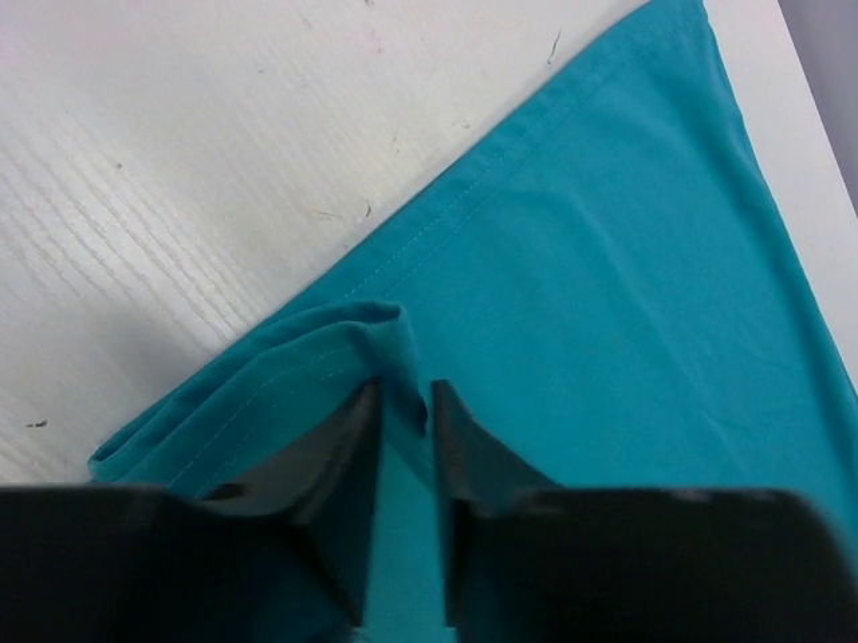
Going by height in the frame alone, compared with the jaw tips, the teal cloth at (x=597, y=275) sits higher.
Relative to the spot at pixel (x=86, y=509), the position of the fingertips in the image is higher.
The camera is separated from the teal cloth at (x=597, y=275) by 22.9 cm.
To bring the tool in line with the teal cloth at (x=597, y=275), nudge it right.
